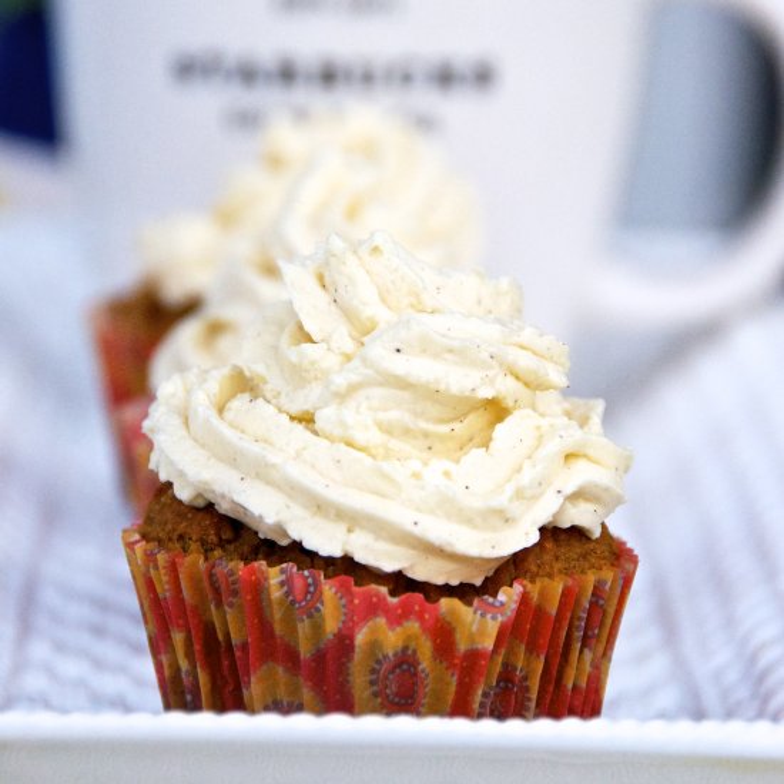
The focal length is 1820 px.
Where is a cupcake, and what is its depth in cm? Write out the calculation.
Location: (384, 506)
Opposite edges: (153, 502), (610, 511)
Apparent size = √((610 − 153)² + (511 − 502)²) = 457 px
Actual size ≈ 6.1 cm
Depth = focal length × actual size / apparent size = 1820 × 6.1 / 457 = 24.3 cm
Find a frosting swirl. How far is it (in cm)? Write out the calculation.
Location: (389, 421)
Opposite edges: (158, 391), (625, 451)
Apparent size = √((625 − 158)² + (451 − 391)²) = 471 px
Actual size ≈ 6.3 cm
Depth = focal length × actual size / apparent size = 1820 × 6.3 / 471 = 24.3 cm
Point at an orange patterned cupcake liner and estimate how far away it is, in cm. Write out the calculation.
Location: (375, 640)
Opposite edges: (144, 623), (610, 653)
Apparent size = √((610 − 144)² + (653 − 623)²) = 467 px
Actual size ≈ 6.2 cm
Depth = focal length × actual size / apparent size = 1820 × 6.2 / 467 = 24.2 cm
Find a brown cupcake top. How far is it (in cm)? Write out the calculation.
Location: (254, 548)
Opposite edges: (138, 530), (613, 565)
Apparent size = √((613 − 138)² + (565 − 530)²) = 476 px
Actual size ≈ 6.4 cm
Depth = focal length × actual size / apparent size = 1820 × 6.4 / 476 = 24.5 cm
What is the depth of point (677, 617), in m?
0.299
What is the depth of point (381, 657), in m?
0.237
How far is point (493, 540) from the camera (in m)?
0.234
